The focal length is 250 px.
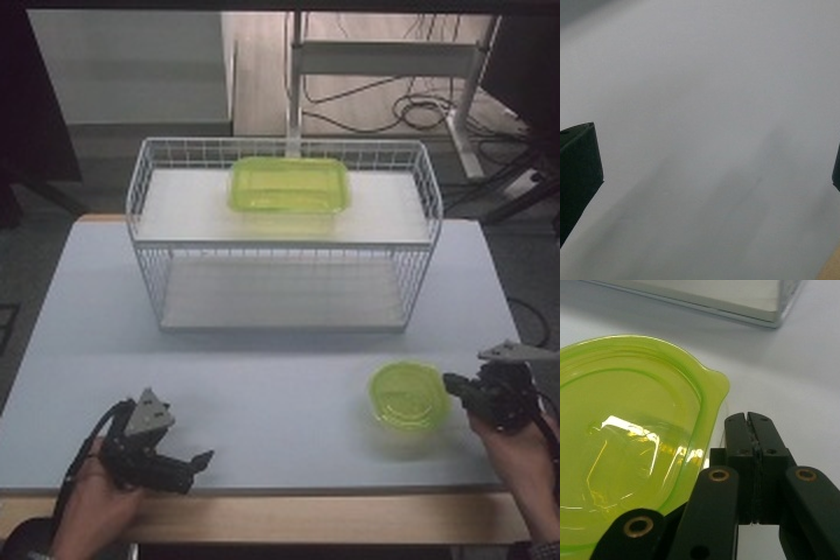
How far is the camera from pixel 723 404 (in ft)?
0.572

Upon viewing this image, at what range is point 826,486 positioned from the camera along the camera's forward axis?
64 millimetres

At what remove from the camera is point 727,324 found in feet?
0.696

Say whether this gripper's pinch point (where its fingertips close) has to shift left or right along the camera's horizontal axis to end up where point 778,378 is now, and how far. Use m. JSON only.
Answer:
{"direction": "right", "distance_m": 0.037}

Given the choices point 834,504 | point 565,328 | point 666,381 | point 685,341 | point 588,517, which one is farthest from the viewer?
point 565,328

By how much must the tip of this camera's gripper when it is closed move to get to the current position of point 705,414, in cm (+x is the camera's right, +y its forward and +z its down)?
(-1.6, 6.1, -1.2)

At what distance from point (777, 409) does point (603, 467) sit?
120 mm

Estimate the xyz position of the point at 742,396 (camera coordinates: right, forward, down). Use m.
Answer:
(0.030, 0.176, -0.017)

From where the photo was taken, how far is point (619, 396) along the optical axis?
0.191 metres

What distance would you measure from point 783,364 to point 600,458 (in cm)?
14.3

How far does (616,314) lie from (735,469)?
22.0 cm

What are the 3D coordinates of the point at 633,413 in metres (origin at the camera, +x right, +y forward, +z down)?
(-0.046, 0.182, -0.005)

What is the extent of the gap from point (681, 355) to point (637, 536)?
0.502ft

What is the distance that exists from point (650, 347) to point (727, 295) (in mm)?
77

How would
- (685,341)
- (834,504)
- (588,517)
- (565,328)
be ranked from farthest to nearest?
(565,328)
(685,341)
(588,517)
(834,504)

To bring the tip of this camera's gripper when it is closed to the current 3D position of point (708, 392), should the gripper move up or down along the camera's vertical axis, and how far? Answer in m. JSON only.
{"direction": "up", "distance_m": 0.028}

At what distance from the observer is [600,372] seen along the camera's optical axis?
8.06 inches

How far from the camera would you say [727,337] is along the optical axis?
8.09 inches

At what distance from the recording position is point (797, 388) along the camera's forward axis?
0.171 m

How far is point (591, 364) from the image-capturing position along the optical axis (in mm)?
209

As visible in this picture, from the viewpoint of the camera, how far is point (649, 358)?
0.197 meters

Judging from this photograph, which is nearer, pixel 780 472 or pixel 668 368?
pixel 780 472

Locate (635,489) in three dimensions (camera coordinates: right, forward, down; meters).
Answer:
(-0.037, 0.152, 0.041)

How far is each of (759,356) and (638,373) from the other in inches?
3.63

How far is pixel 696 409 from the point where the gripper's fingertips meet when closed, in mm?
69

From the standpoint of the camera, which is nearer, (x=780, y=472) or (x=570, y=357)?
(x=780, y=472)
